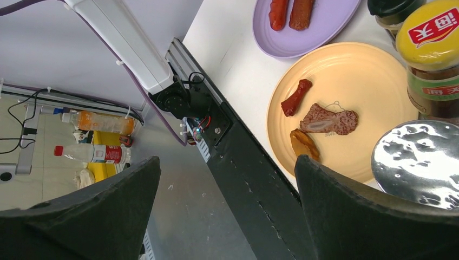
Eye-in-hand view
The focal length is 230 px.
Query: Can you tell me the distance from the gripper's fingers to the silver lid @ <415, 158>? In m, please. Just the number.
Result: 0.117
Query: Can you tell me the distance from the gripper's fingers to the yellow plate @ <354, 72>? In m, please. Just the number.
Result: 0.256
